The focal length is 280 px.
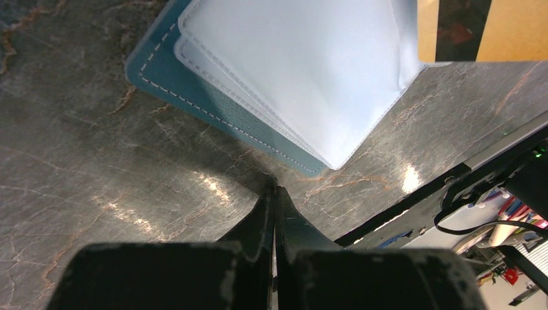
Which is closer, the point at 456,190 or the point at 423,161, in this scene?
the point at 423,161

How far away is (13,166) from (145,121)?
39 mm

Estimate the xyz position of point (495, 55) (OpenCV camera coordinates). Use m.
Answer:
(0.070, -0.033, 0.089)

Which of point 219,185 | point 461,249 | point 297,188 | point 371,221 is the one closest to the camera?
point 219,185

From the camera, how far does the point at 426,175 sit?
0.241m

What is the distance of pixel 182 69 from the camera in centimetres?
8.2

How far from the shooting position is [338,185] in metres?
0.180

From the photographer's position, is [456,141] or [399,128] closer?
[399,128]

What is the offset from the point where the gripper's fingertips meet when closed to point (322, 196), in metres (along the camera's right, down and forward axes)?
(0.030, 0.007, 0.032)

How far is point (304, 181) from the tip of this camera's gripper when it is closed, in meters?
0.020

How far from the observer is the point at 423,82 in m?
0.145

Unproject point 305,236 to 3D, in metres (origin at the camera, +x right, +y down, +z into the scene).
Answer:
(0.008, 0.023, 0.082)

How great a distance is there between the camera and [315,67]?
0.098 meters

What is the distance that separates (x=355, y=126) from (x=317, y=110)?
0.026 metres

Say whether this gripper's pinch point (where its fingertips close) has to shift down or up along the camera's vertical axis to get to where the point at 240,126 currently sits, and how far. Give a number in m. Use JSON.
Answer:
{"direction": "up", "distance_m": 0.029}

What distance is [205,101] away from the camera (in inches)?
3.64

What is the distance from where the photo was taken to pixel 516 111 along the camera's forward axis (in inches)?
9.19

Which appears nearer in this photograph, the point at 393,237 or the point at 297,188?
the point at 297,188

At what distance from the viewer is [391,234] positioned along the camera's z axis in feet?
1.016

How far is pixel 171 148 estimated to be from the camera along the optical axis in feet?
0.337

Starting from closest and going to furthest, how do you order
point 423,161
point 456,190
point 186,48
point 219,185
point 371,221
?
point 186,48 < point 219,185 < point 423,161 < point 371,221 < point 456,190

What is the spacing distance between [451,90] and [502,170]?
205 mm

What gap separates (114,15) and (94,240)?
9.4 cm

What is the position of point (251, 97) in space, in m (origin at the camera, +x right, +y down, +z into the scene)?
(-0.009, -0.020, 0.096)

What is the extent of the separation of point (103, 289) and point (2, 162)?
3.12 inches

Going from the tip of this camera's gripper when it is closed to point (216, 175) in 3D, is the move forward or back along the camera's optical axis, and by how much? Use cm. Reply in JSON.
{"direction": "back", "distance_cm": 2.6}
